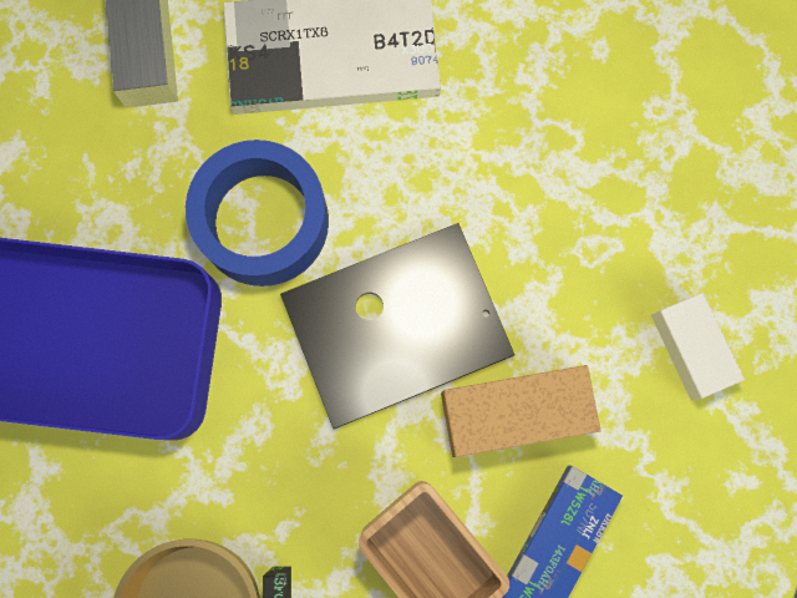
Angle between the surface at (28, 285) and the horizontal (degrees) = 0
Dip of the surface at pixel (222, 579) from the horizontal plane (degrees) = 0
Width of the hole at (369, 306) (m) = 0.02
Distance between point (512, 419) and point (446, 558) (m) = 0.12
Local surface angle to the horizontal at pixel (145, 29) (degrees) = 0
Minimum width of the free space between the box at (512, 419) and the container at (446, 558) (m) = 0.03
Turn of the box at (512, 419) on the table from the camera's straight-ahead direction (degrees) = 78
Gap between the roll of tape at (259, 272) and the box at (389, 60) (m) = 0.04
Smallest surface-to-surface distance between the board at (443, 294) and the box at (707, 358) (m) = 0.11
